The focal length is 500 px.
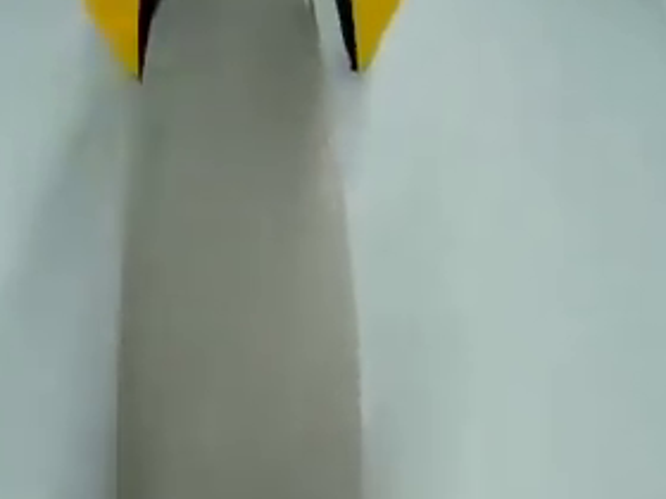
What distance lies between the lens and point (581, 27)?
229 mm

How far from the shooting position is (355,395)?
109 millimetres

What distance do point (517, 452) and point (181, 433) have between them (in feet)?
0.326

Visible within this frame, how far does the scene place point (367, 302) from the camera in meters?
0.147

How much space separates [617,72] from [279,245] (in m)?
0.210

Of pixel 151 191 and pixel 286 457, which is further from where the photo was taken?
pixel 151 191

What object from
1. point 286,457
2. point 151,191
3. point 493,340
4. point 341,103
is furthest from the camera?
point 341,103

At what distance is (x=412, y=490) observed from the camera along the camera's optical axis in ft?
0.417

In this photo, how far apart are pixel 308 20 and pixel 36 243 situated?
0.121m

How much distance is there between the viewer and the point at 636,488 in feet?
0.447

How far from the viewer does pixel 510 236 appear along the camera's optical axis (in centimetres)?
16.5

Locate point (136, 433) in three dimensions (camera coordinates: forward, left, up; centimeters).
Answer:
(9.6, 4.1, -3.9)

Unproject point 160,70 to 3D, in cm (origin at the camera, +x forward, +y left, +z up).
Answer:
(14.7, 5.2, 5.9)

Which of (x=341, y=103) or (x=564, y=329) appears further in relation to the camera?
(x=341, y=103)

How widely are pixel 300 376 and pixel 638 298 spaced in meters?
0.137

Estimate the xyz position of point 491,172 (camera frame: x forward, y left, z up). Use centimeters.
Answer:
(17.5, -5.8, 2.9)

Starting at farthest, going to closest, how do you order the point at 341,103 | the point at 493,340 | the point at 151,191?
1. the point at 341,103
2. the point at 493,340
3. the point at 151,191

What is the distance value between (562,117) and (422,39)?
0.220 ft

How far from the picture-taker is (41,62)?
17.0 centimetres

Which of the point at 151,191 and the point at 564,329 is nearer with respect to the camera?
the point at 151,191

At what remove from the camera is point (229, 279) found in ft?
0.375

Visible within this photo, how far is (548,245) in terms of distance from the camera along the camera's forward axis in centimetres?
16.6

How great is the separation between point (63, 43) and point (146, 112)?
79mm
